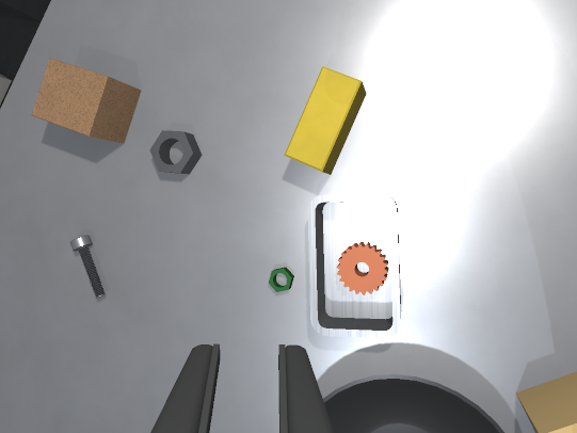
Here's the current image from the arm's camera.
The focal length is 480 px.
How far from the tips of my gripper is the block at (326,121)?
27.7 centimeters
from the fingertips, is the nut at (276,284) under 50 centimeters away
yes
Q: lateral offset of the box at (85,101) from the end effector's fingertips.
16.2 centimeters left
